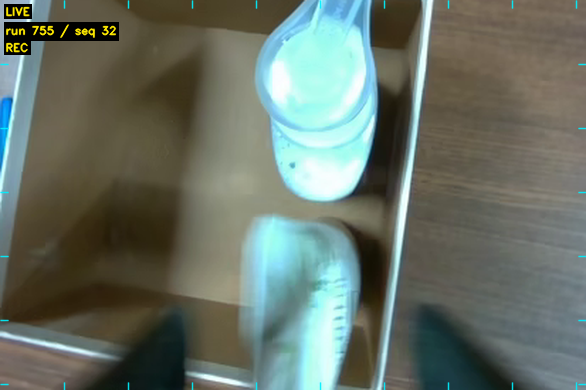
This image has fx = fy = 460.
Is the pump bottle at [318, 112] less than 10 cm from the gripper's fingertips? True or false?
true
